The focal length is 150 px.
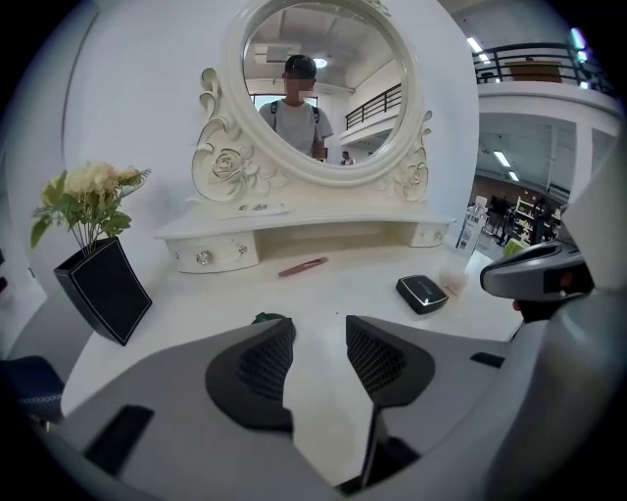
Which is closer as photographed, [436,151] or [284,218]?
[284,218]

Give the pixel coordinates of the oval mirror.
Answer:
(314, 89)

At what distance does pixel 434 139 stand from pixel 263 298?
0.672 meters

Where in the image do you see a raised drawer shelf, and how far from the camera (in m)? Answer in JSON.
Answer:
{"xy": [295, 230], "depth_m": 0.375}

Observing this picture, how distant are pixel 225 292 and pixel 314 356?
163 mm

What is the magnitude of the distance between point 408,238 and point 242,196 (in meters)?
0.438

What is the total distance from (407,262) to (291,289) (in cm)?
25.6

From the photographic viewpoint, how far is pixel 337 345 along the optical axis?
0.473 feet

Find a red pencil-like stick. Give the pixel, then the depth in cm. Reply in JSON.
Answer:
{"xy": [303, 265], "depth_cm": 27.0}

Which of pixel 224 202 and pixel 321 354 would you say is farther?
pixel 224 202

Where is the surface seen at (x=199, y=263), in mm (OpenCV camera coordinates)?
(-206, 29, 226)

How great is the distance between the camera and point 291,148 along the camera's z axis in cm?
28.0

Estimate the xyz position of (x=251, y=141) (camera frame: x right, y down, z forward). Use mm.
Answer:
(-132, -222, 257)

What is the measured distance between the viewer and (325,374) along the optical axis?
117 millimetres

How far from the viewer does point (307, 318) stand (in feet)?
0.580

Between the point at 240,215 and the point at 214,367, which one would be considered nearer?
the point at 214,367

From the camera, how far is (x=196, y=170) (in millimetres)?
244

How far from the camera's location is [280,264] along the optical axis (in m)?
0.280

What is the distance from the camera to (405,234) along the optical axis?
382 millimetres

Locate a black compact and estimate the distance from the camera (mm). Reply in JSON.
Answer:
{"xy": [422, 293], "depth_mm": 188}

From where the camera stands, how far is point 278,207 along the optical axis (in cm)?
28.8
